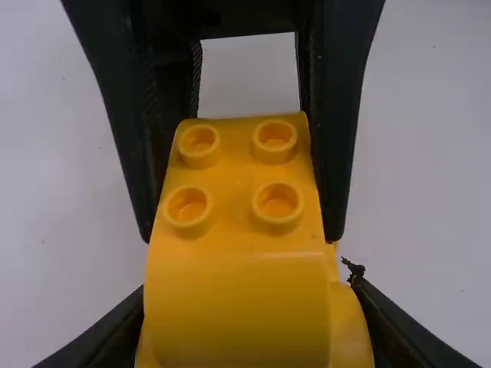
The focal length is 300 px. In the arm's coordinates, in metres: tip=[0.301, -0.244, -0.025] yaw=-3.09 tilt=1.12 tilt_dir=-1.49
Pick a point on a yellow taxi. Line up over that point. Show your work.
Yellow taxi: at (234, 300)
Going straight down, the gripper lands at: (253, 295)
Offset right in the picture ~ -0.002 m
Offset up in the picture ~ -0.013 m
Picture right, in the arm's axes = (cos(yaw), sin(yaw)) = (cos(-3.09), sin(-3.09)) = (-0.999, -0.052)
Picture up, in the arm's axes = (-sin(yaw), cos(yaw)) = (0.052, -0.999)
Move = offset right * picture right + offset up * picture up = -0.002 * (-0.999, -0.052) + (-0.013) * (0.052, -0.999) = (0.001, 0.013) m
New position = tip + move = (0.301, -0.244) + (0.001, 0.013) = (0.302, -0.231) m
Distance to move = sqrt(0.001**2 + 0.013**2) = 0.013 m
Lined up before the move (within 0.02 m)? 0.013 < 0.02, so yes
